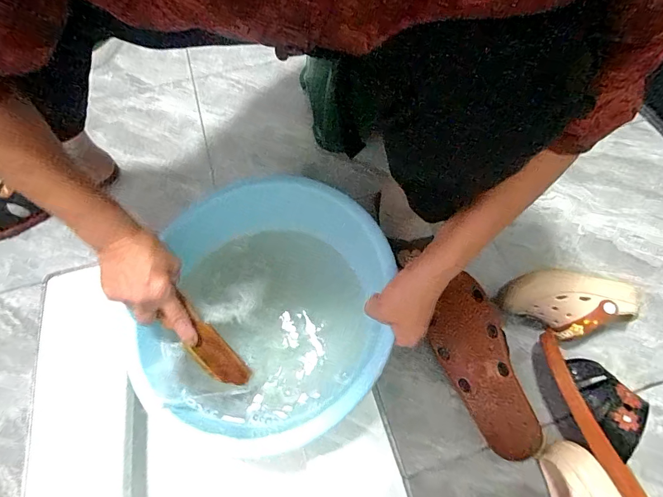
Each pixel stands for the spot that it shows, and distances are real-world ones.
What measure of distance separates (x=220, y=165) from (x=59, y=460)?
0.488 metres

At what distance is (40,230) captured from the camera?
0.622 m

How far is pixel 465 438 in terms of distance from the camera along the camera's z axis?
469 mm

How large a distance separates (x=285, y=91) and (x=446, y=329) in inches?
22.56

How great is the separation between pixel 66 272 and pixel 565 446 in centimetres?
71.9

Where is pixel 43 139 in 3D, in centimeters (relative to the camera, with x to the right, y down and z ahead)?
(-26.4, -10.0, 34.7)

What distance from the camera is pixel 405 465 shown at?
0.458 metres

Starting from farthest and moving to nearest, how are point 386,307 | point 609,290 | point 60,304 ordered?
point 60,304, point 609,290, point 386,307

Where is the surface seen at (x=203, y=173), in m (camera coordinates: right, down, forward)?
(-0.230, -0.134, 0.680)

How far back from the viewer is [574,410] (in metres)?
0.405

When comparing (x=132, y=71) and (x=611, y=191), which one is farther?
(x=132, y=71)

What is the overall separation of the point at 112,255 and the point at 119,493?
0.291m

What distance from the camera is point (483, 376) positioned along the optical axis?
456 mm

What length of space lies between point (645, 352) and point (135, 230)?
664 millimetres

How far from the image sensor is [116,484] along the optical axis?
1.502ft

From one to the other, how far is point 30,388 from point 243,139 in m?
0.506

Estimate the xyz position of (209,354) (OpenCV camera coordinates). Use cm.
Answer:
(-15.7, 13.7, 48.9)

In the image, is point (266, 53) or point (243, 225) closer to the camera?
point (243, 225)

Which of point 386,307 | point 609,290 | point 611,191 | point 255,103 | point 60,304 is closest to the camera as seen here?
point 386,307

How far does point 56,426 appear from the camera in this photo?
48.3 centimetres

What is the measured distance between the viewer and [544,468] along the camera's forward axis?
440mm

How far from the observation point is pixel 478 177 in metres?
0.374

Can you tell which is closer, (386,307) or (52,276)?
(386,307)
